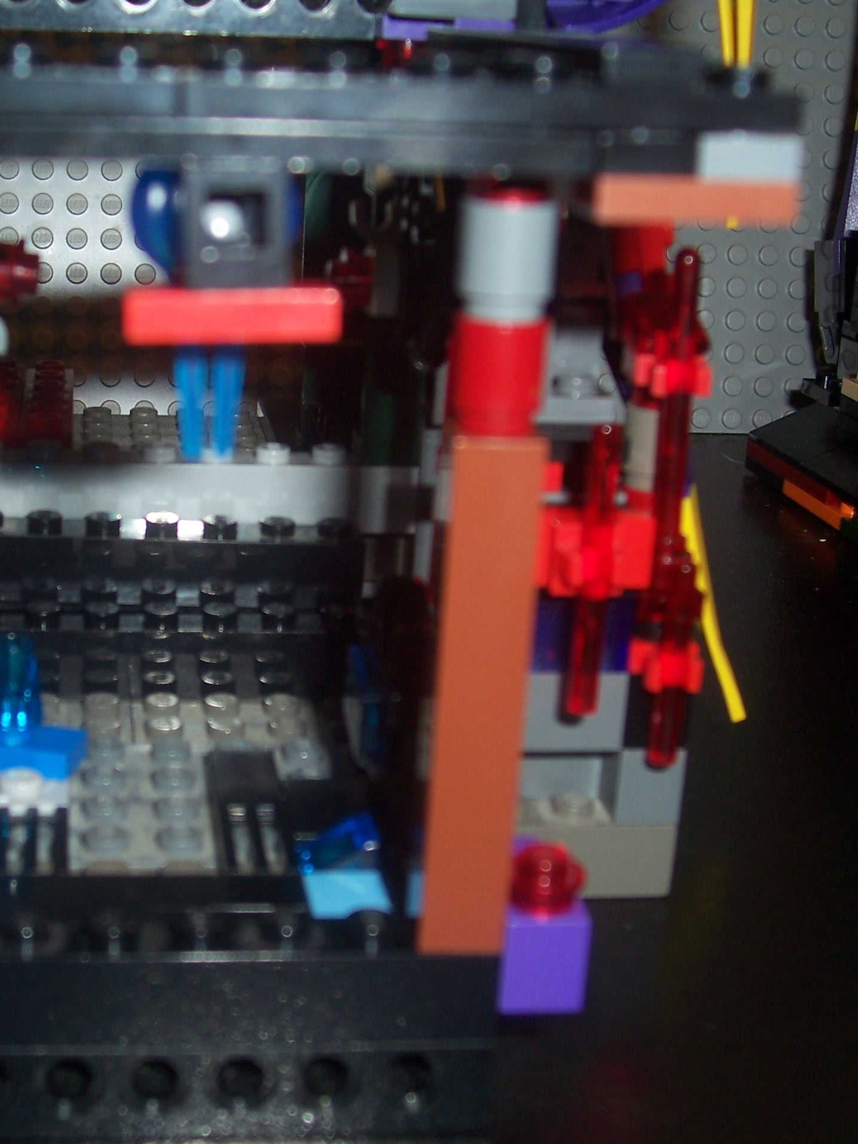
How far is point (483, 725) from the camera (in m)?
0.16
